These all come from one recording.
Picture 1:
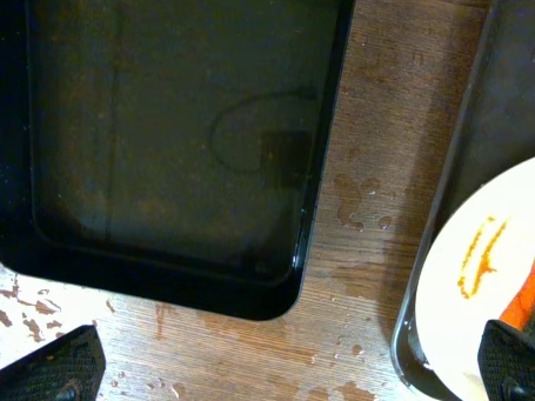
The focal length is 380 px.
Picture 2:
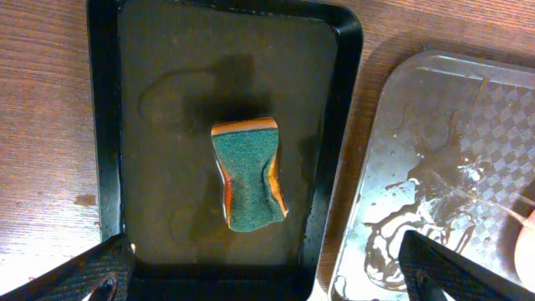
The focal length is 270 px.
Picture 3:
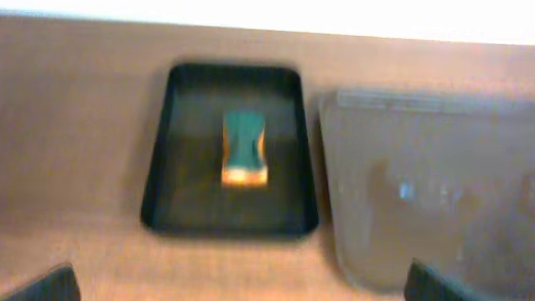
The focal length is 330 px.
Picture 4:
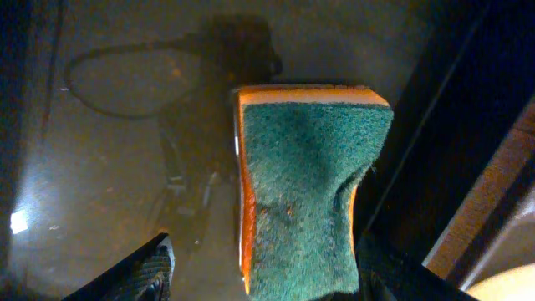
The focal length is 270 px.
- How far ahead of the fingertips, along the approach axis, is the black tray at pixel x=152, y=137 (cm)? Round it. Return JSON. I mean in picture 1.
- {"answer_cm": 16}
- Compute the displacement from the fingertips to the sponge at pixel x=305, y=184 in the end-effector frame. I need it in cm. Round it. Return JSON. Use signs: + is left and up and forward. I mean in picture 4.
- {"left_cm": -2, "up_cm": 1, "forward_cm": 2}
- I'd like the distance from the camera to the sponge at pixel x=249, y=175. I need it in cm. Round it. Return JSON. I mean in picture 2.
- {"answer_cm": 23}
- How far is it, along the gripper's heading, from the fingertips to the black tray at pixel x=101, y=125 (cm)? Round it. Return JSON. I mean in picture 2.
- {"answer_cm": 12}
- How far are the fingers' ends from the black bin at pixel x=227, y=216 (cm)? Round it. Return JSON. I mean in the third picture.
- {"answer_cm": 29}
